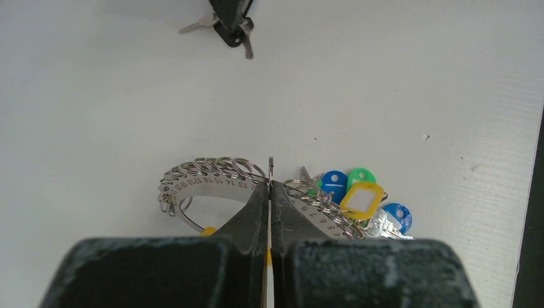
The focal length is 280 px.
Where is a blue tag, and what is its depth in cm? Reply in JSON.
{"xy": [393, 208], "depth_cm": 19.9}
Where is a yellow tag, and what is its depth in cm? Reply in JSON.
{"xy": [361, 200], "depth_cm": 19.5}
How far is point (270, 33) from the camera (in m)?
0.281
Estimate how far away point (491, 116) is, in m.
0.207
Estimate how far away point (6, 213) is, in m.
0.293
